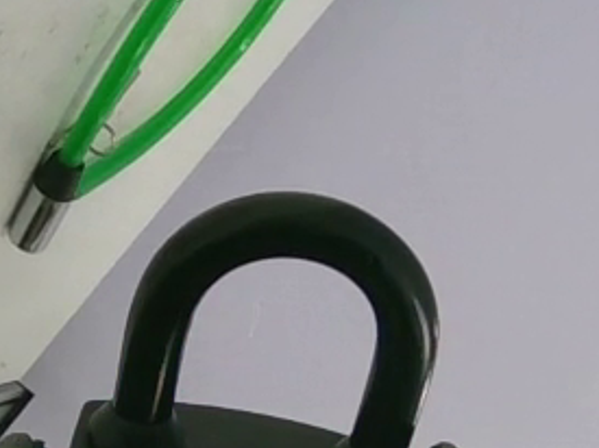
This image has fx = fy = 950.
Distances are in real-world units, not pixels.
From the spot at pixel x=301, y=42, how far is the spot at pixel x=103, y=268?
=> 26.6 centimeters
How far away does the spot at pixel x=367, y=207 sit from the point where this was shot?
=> 84.0 centimeters
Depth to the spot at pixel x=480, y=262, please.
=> 83.6 centimeters
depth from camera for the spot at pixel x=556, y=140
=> 84.6 centimeters
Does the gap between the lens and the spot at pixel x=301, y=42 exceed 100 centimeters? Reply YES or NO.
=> NO
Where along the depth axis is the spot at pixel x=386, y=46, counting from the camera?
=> 85.1 centimeters
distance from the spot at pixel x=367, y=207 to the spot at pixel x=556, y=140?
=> 17.5 centimeters
